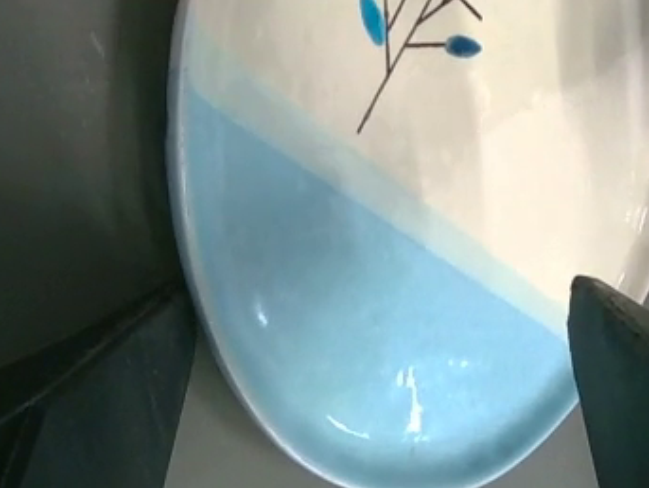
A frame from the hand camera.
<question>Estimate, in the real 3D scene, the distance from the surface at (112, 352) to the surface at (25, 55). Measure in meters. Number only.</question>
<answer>0.052</answer>
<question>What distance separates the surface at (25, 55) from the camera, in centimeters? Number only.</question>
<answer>12.3</answer>
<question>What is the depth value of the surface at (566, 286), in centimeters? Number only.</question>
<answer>23.5</answer>
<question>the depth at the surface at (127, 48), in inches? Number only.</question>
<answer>5.3</answer>
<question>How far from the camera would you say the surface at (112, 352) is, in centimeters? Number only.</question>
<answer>10.9</answer>
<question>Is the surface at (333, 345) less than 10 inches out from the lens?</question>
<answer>Yes</answer>
